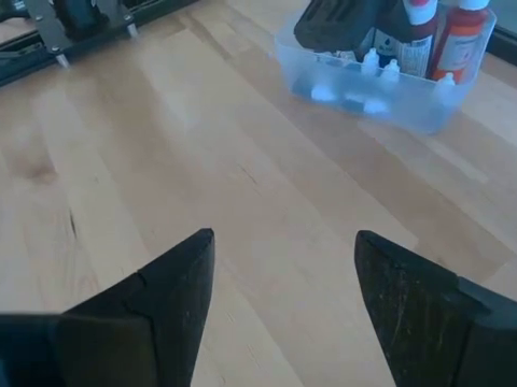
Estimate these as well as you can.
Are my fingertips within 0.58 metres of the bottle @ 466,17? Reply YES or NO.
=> YES.
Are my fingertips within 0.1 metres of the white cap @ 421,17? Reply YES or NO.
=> NO.
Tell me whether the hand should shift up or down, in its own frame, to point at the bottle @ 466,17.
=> Up.
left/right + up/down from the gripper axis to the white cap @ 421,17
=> Right by 0.136 metres / up by 0.093 metres.
